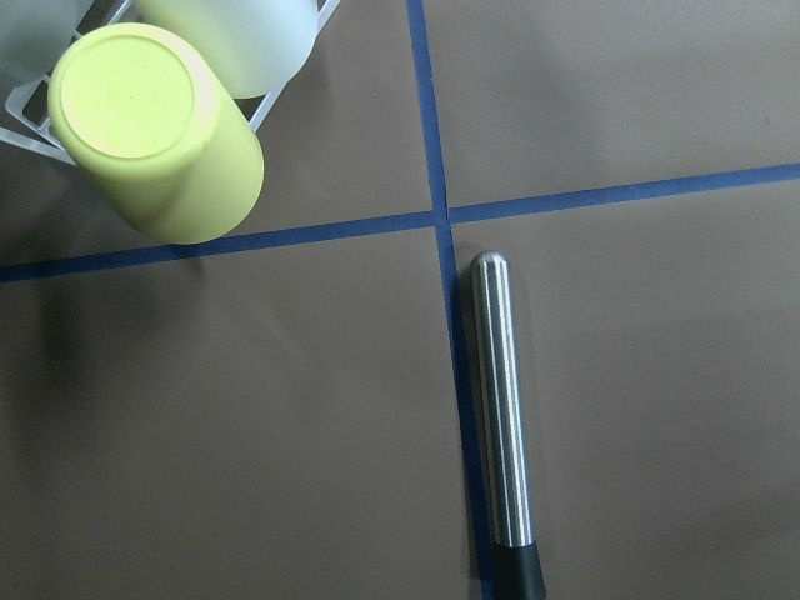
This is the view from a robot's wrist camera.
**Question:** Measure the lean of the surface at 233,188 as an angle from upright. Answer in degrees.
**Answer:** Roughly 7°

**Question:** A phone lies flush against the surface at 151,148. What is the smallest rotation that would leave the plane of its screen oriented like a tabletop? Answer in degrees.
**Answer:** Roughly 10°

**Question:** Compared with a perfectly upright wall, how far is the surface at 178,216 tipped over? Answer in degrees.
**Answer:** Roughly 12°

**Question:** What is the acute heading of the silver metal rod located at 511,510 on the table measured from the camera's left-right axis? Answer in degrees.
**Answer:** Roughly 85°

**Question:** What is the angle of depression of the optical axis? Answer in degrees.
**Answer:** Roughly 89°

